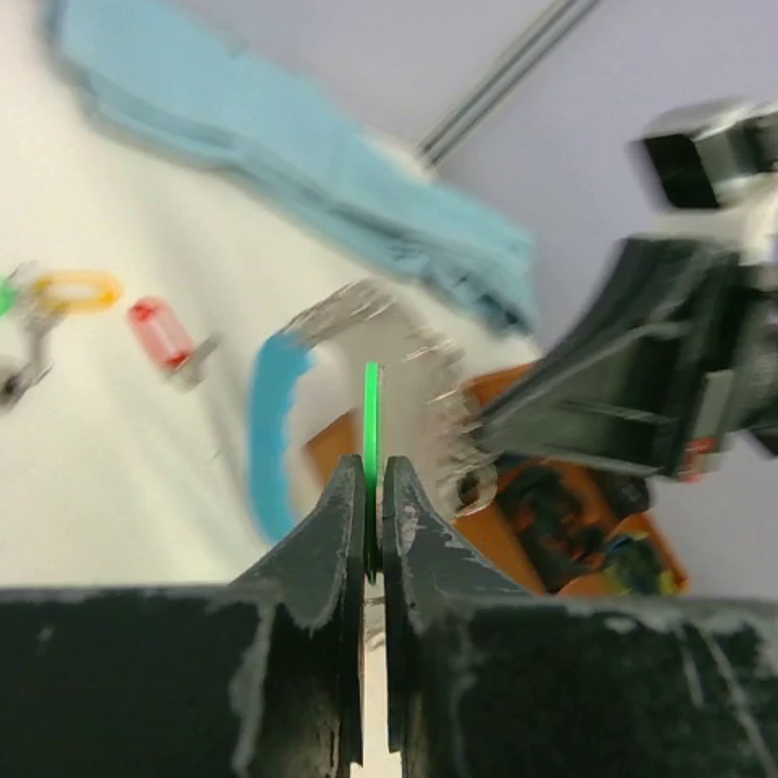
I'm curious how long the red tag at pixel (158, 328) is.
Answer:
4.7 cm.
